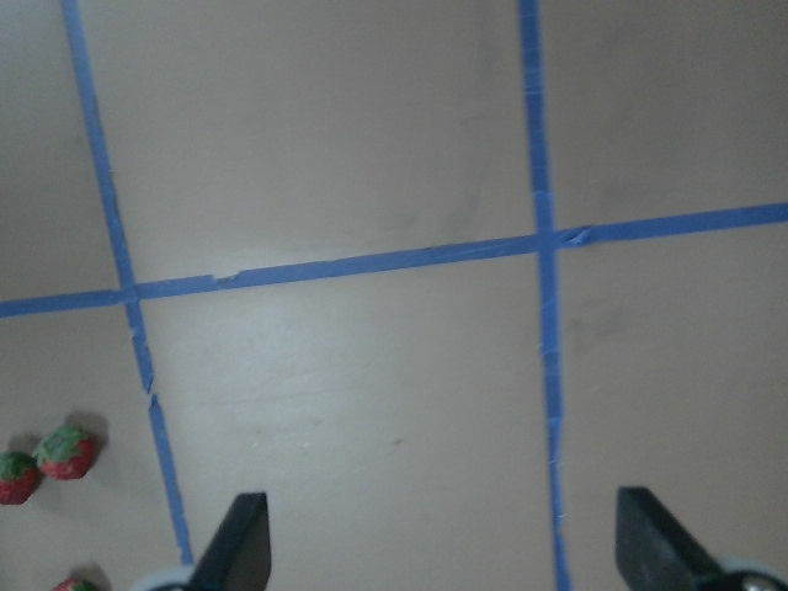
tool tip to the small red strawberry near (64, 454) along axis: 26cm
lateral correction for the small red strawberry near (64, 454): Left
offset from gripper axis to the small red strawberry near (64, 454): Left 27cm and down 9cm
